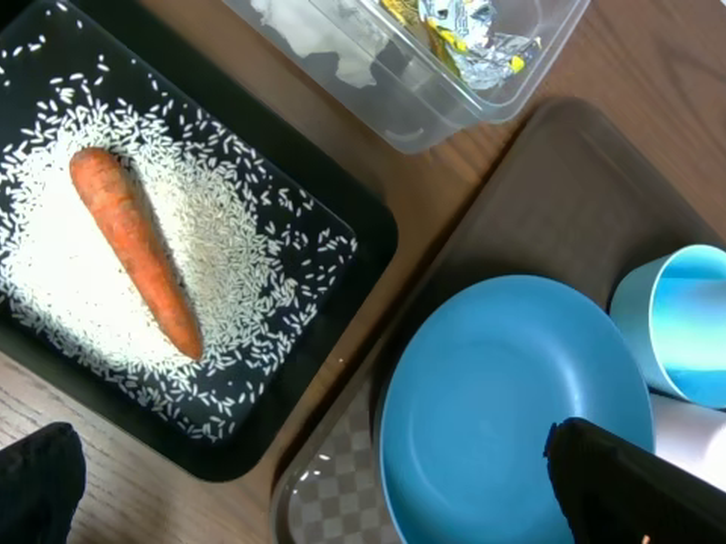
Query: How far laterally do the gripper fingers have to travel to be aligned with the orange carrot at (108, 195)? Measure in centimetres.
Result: Left 10.8 centimetres.
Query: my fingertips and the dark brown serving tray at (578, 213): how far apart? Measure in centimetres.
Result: 37.1 centimetres.
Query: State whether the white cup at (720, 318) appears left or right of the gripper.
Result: Right.
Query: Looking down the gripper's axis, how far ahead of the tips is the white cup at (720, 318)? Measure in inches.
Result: 7.9 inches.
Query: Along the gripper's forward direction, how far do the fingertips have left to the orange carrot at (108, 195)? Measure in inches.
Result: 7.1 inches.
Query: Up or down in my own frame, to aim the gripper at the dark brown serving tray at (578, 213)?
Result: Down.
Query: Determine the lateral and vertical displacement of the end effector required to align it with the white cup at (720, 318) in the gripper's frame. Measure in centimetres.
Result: Right 26.5 centimetres; down 9.3 centimetres.
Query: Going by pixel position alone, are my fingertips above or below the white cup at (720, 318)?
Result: Below.
